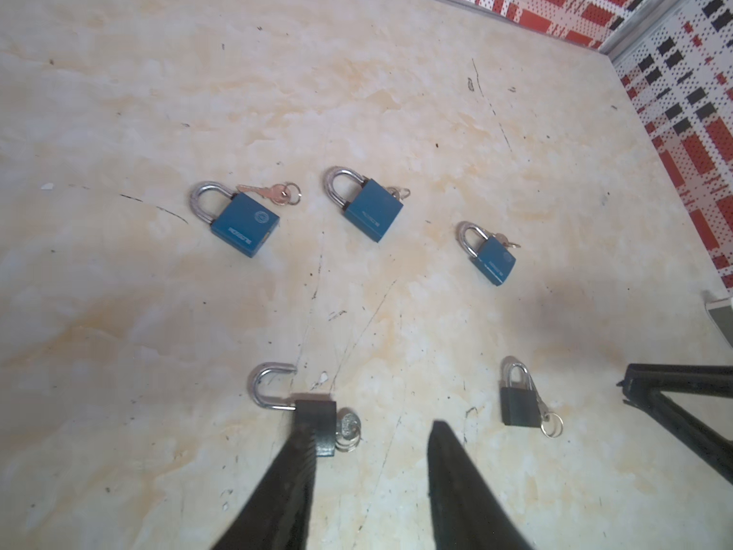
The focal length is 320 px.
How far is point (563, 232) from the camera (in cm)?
38.9
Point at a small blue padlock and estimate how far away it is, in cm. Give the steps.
Location: (375, 206)
Opposite edges: (326, 171), (395, 217)
Apparent span = sqrt((395 - 326)^2 + (217 - 171)^2) = 83 px
True span ≈ 7.3 cm
Distance = focal length * true span / apparent span = 320 * 7.3 / 83 = 28.1 cm
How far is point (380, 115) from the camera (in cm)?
35.0
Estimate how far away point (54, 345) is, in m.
0.19
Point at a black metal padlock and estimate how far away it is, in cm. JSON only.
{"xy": [519, 398], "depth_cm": 27.7}
